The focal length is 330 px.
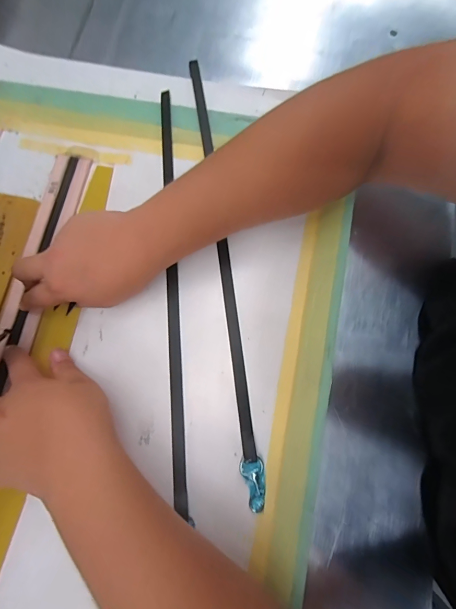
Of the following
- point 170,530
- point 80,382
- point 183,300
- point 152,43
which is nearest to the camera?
point 170,530

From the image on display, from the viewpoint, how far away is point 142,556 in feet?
0.72

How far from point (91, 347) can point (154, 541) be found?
0.19 meters

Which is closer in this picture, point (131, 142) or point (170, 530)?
point (170, 530)

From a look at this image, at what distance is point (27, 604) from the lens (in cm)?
31.0

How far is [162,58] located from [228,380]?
16.52 inches

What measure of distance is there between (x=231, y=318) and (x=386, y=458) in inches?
8.07

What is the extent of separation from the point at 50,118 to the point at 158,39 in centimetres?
18.1

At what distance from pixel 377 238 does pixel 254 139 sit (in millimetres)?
241

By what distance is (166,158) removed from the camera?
0.39 meters

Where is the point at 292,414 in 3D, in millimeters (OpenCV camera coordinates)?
(68, 117, 345)

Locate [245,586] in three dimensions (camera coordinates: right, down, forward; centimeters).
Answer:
(1.3, 21.2, 24.3)

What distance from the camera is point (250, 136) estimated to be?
0.29m

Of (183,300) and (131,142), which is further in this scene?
(131,142)

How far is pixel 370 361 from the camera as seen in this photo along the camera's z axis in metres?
0.35

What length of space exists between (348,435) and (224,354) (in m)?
0.15

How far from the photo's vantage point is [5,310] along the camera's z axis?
350mm

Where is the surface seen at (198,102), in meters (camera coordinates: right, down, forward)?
(-0.037, -0.250, 0.407)

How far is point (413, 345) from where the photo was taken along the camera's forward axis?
34.7 cm

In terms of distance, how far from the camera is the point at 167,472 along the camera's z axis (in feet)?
1.02

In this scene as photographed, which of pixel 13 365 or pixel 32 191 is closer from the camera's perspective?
pixel 13 365

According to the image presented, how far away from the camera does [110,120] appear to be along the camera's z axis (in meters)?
0.41

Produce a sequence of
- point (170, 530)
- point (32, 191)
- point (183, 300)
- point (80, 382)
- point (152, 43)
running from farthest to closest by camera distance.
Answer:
1. point (152, 43)
2. point (32, 191)
3. point (183, 300)
4. point (80, 382)
5. point (170, 530)
